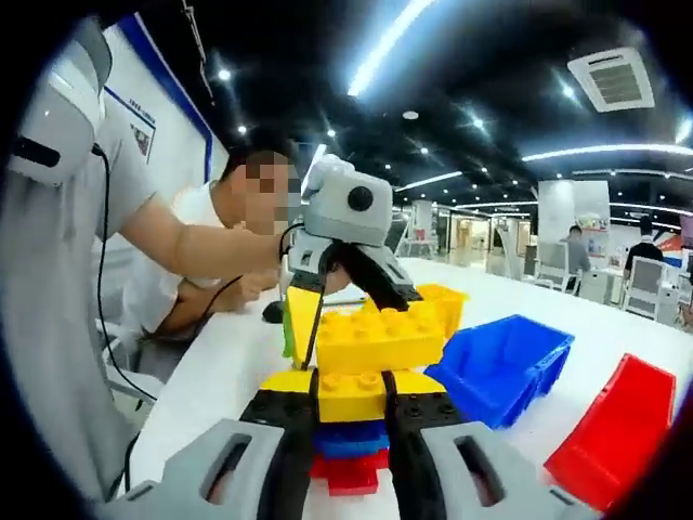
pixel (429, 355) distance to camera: 10.3 cm.
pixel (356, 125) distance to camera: 319.4 cm.
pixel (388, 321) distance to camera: 11.1 cm.
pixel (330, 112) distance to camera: 284.1 cm.
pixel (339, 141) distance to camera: 380.3 cm.
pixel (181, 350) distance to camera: 42.2 cm.
